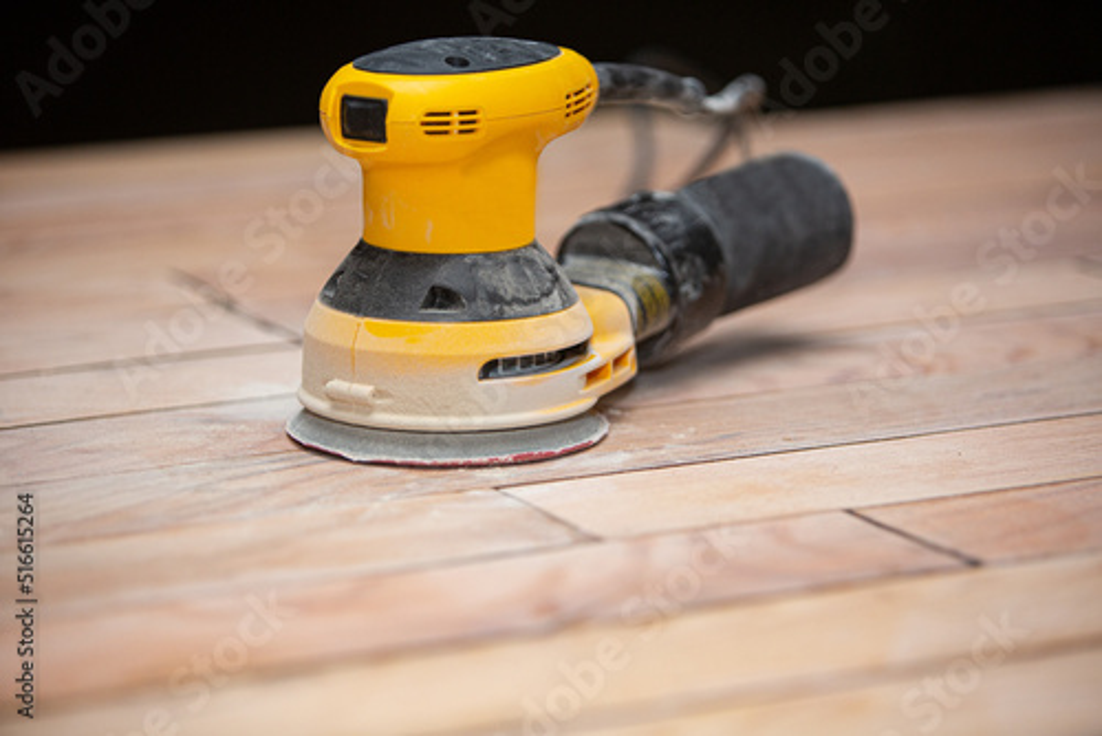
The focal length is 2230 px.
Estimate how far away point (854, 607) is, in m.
0.760
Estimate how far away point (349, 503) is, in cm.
84.5
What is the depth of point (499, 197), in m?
0.880
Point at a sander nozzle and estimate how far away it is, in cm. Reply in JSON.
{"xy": [712, 245], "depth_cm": 98.1}
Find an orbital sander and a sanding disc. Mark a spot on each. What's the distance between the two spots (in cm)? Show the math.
Orbital sander: pixel (485, 276), depth ≈ 87.7 cm
Sanding disc: pixel (448, 441), depth ≈ 88.3 cm
Gap in the image plane ≈ 6.7 cm
Depth gap = 88.3 - 87.7 = 0.6 cm
Total distance = √(gap in the image plane² + depth gap²) = √(6.7² + 0.6²) = 6.7 cm
